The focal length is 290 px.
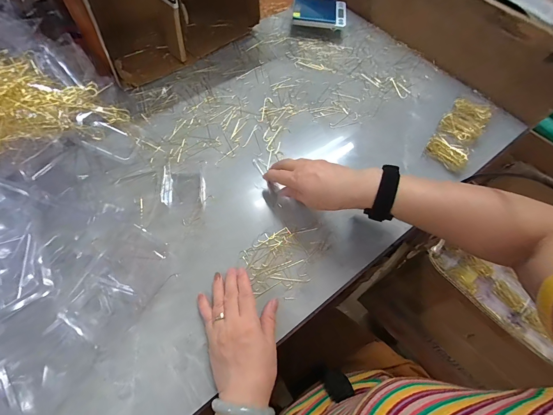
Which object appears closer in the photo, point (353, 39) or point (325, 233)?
point (325, 233)

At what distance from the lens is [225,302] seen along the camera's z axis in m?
0.364

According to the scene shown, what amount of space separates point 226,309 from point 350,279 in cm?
17.9

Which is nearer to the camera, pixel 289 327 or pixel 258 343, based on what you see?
pixel 258 343

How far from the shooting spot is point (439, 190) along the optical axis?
335 mm

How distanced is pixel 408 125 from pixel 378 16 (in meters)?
0.421

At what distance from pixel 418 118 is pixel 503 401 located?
1.593ft

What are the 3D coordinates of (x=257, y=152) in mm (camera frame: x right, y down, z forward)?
(-34, -98, 518)

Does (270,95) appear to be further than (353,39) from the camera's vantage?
No

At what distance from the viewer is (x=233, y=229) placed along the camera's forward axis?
444 mm

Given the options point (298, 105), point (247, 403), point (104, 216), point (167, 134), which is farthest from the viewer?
point (298, 105)

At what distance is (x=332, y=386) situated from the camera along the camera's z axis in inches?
17.21

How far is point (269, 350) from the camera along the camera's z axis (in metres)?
0.333

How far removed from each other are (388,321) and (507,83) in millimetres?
657

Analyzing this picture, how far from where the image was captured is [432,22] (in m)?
0.692

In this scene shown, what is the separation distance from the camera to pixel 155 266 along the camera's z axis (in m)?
0.407

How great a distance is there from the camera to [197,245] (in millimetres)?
427

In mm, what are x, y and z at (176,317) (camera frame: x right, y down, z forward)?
(-130, 144, 378)

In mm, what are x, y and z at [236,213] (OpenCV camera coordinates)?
(-64, 9, 458)

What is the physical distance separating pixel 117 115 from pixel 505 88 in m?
0.780

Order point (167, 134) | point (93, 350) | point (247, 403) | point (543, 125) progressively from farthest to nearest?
point (543, 125)
point (167, 134)
point (93, 350)
point (247, 403)

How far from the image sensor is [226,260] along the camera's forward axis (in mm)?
417

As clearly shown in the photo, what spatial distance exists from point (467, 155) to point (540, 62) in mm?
235
